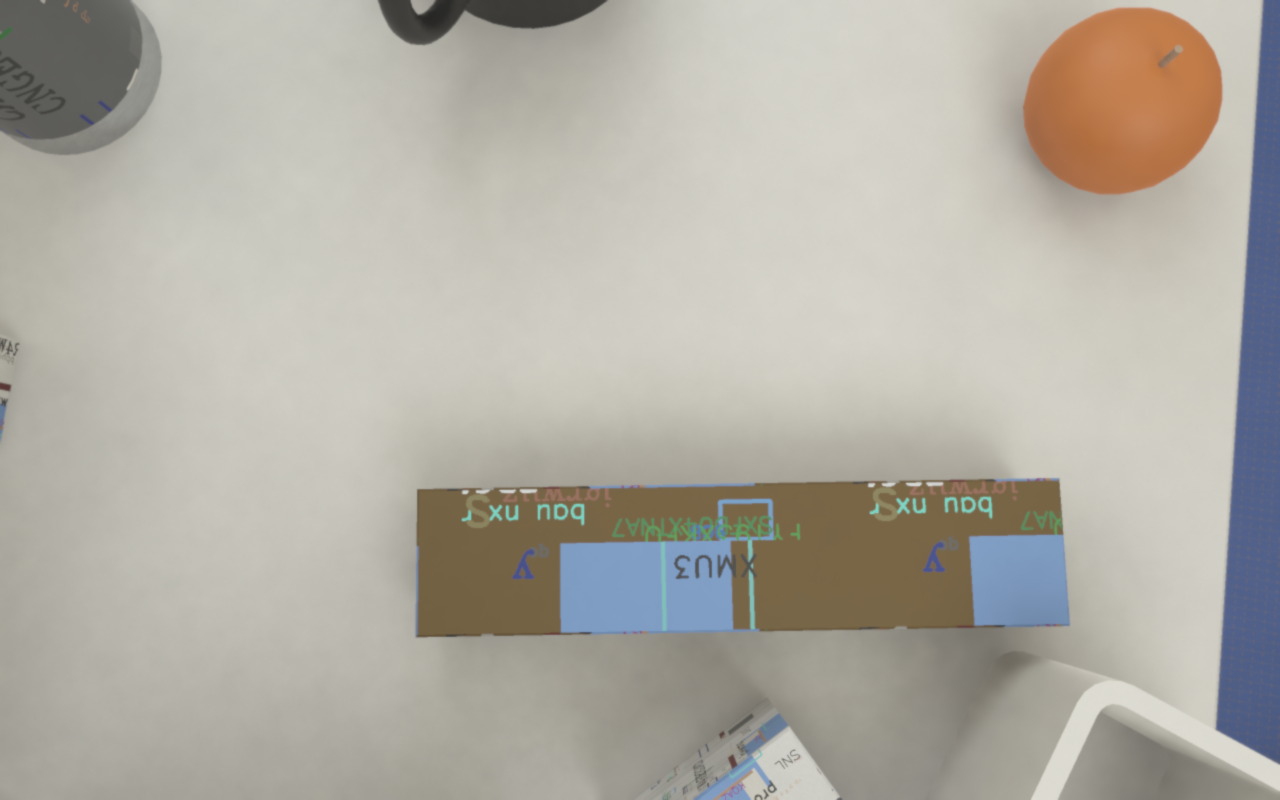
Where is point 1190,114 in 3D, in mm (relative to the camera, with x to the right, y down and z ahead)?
(174, -90, 319)

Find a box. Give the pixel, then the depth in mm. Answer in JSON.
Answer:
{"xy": [740, 557], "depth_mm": 316}

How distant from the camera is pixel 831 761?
34.3 centimetres

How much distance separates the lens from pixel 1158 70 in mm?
316

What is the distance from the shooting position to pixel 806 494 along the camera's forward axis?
319 millimetres

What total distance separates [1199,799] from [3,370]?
0.424 metres

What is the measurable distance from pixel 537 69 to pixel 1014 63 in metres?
0.178

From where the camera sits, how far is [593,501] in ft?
1.045

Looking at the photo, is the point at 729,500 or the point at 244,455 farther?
the point at 244,455

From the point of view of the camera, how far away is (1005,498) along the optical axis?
31.8 centimetres

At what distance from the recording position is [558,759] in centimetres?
34.3

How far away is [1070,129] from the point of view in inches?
12.97

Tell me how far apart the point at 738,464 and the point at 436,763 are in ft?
0.479

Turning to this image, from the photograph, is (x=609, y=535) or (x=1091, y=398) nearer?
(x=609, y=535)

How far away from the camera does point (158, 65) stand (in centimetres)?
37.5

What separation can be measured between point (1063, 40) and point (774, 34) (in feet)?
0.334

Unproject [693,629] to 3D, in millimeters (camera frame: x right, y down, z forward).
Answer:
(17, 71, 313)
